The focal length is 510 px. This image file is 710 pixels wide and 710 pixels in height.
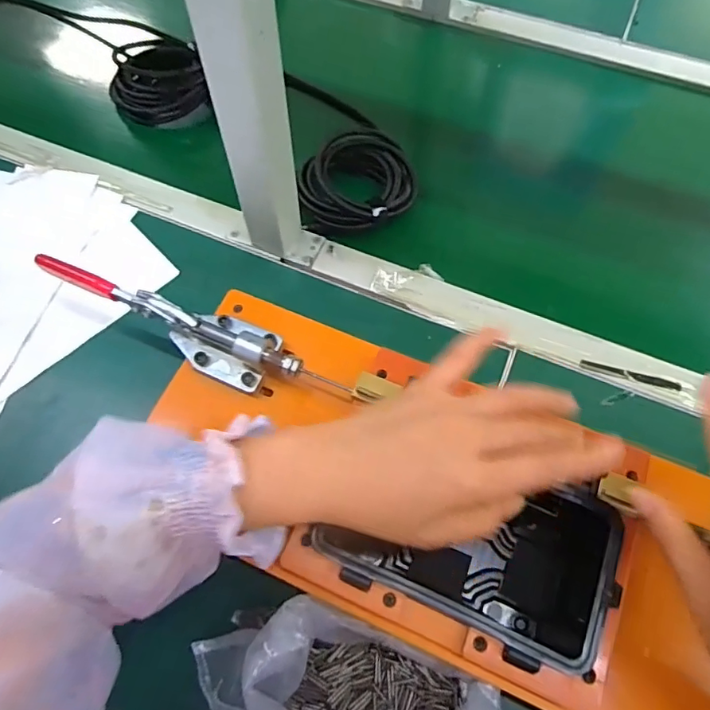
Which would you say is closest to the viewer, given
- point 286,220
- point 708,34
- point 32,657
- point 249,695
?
point 32,657

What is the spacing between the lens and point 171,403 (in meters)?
0.377

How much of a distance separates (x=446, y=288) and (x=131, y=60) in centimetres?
52.5

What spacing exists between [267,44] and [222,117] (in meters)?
0.065

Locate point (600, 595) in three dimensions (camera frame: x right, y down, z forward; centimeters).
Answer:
(14.3, 14.0, 29.7)

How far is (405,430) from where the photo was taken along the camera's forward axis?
28.1 cm

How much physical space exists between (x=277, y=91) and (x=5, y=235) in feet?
1.151

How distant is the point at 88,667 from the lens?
28.4 cm

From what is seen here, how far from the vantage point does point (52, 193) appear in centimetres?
55.1

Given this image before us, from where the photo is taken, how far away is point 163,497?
0.282m

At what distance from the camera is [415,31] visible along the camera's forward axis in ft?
2.332

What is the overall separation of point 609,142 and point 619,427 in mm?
1431

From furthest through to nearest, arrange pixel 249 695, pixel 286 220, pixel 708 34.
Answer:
pixel 708 34 > pixel 286 220 > pixel 249 695

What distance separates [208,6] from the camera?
0.306m

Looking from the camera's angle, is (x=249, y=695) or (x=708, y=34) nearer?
(x=249, y=695)

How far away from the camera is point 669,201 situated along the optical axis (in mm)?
1595

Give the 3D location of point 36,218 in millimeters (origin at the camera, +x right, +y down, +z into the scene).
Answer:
(-336, -144, 539)

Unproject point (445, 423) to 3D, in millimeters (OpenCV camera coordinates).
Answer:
(49, 38, 280)

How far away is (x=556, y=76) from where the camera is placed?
1477 mm

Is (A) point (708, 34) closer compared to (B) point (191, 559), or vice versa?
(B) point (191, 559)

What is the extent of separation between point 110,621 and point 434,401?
23.6 cm

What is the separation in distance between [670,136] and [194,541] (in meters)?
1.749

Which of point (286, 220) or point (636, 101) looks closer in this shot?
point (286, 220)
